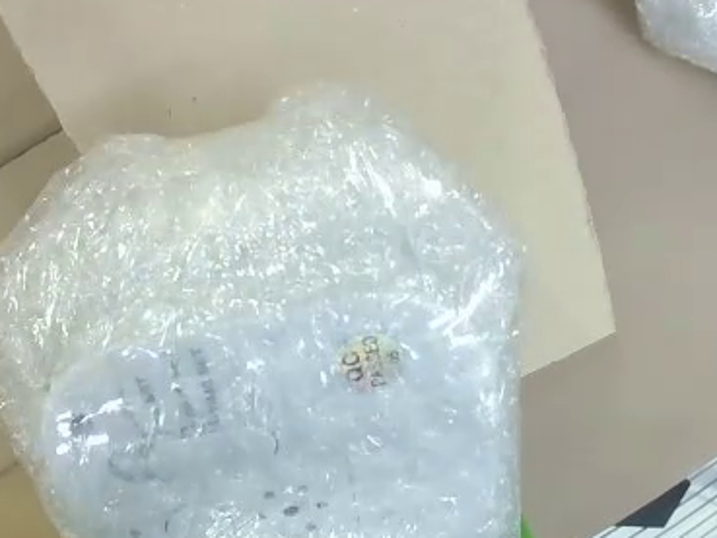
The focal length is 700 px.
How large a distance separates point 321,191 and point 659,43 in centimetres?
27.8

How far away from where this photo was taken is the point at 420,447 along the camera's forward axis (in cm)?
10.2

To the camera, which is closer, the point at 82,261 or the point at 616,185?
the point at 82,261

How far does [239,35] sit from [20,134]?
0.447 feet

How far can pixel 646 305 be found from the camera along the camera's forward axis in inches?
15.03

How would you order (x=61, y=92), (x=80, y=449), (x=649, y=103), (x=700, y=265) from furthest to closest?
(x=700, y=265) > (x=649, y=103) > (x=61, y=92) > (x=80, y=449)

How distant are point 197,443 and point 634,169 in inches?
12.25

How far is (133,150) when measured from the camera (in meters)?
0.11

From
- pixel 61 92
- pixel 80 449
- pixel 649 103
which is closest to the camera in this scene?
pixel 80 449

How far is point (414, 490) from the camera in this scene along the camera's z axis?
0.10 metres

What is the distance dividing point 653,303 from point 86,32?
335 millimetres

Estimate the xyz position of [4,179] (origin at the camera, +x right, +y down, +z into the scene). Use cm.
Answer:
(-14.1, -3.9, 25.7)

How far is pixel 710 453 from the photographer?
457 mm

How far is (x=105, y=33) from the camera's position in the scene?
0.16 meters

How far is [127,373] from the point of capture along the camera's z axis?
3.54 inches

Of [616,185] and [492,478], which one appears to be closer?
[492,478]

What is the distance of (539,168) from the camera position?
195 millimetres

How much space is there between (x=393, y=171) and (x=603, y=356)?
0.32m

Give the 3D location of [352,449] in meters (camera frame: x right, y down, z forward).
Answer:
(-0.001, 0.026, 0.100)

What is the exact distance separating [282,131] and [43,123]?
189mm

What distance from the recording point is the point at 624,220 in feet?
1.17

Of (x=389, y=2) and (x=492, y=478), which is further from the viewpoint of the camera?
(x=389, y=2)

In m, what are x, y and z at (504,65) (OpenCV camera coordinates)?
(0.039, -0.055, 0.181)
